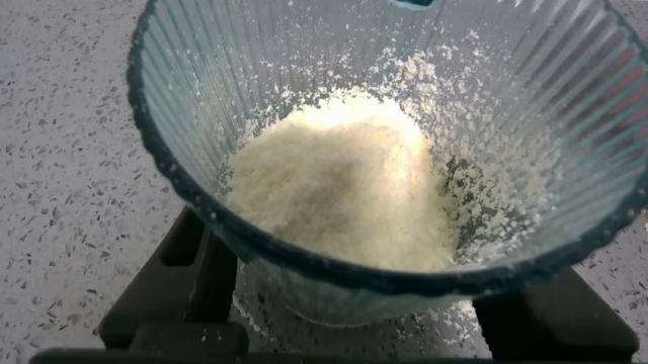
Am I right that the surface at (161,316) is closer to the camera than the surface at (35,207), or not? Yes
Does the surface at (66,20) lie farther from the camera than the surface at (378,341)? Yes
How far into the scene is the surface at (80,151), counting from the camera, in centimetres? 16.7
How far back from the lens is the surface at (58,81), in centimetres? 19.0
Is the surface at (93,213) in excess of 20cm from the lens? No
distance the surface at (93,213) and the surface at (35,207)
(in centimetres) 2.8
